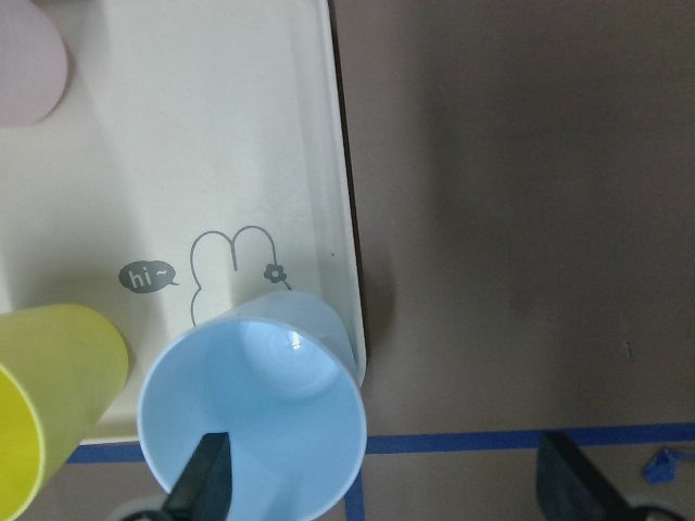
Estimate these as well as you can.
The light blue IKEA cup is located 10.3 centimetres from the end effector's fingertips.
